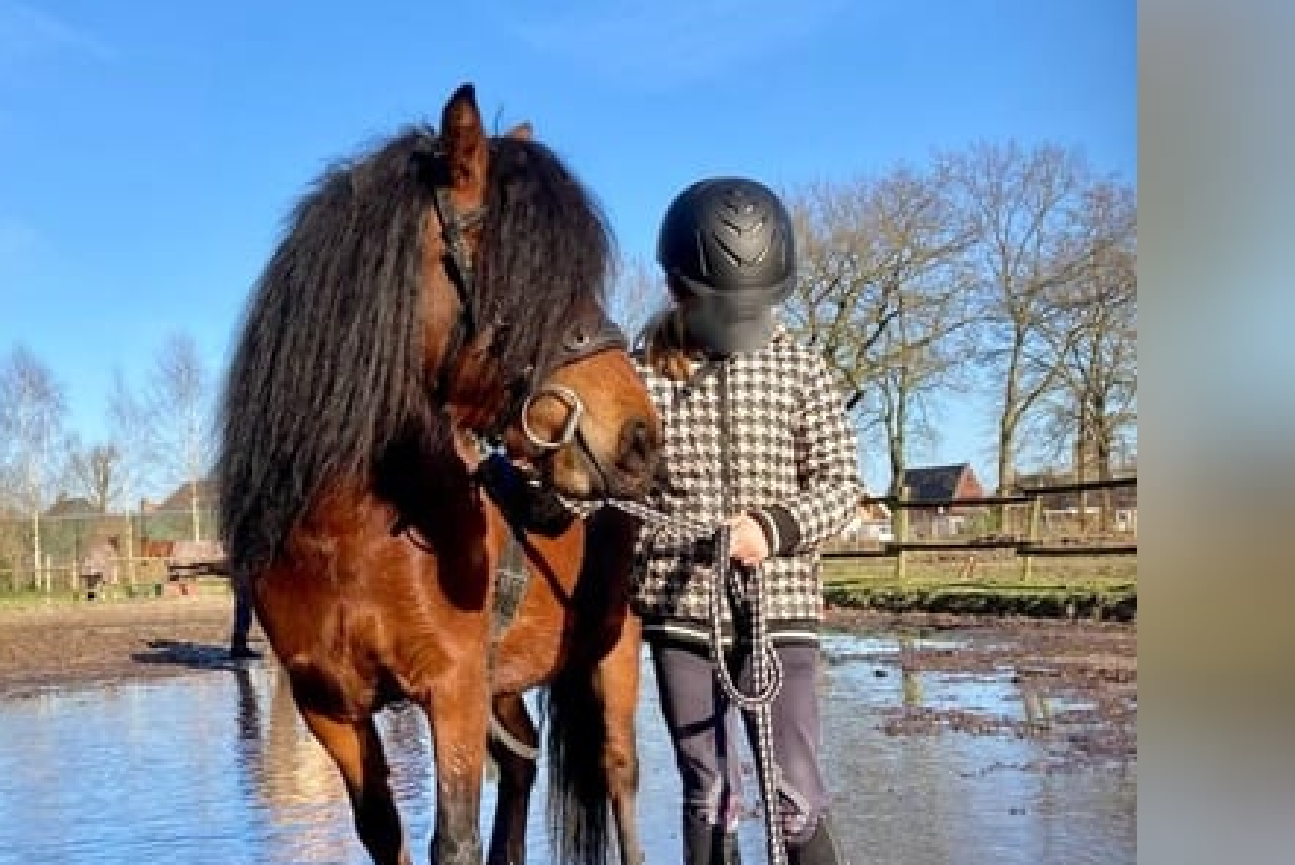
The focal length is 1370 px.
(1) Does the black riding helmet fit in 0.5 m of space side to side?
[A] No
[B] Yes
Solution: B
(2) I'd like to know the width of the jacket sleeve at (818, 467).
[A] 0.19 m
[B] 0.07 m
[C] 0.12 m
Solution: C
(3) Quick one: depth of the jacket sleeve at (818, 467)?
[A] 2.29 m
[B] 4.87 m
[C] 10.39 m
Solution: A
